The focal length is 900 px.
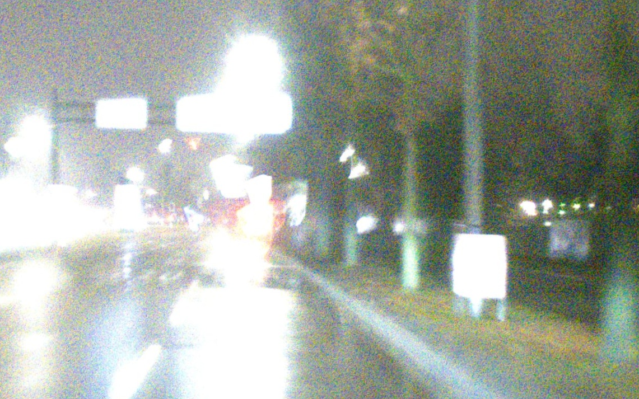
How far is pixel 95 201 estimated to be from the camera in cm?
4232

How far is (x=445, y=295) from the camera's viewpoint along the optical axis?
57.6 ft

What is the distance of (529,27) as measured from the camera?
18215 mm

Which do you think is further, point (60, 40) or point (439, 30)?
point (60, 40)

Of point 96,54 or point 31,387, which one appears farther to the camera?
point 96,54

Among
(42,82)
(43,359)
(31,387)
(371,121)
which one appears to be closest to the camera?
(31,387)

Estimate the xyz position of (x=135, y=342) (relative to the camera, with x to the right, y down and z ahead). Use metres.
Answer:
(-8.68, 6.44, 42.26)

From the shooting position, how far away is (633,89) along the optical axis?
8499 mm

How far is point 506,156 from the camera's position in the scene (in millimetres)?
41407

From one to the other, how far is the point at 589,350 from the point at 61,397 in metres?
5.79

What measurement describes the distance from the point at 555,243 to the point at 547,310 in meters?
26.8

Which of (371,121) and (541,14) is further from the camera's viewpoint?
(371,121)

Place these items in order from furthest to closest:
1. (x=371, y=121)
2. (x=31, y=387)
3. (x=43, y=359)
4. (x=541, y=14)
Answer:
(x=371, y=121) → (x=541, y=14) → (x=43, y=359) → (x=31, y=387)

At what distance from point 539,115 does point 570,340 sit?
3219 cm

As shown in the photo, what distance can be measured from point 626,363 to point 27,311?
30.6 ft

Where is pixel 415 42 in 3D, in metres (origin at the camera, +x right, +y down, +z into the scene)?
(1.94, -3.01, 18.39)

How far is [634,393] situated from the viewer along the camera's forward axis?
7.50 m

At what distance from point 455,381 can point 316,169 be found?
34.4 m

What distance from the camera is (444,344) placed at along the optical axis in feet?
33.4

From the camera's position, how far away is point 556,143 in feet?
139

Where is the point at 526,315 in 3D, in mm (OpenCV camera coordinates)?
(3120, 1685, 13869)

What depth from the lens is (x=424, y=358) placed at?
10019mm

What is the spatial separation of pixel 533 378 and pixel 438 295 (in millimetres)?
9504
